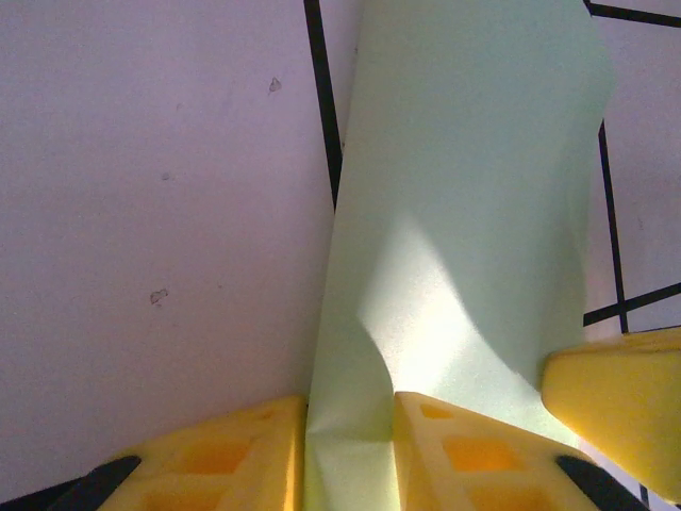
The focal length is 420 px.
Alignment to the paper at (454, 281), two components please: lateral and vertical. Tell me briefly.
Shift 3 cm right and 2 cm up.
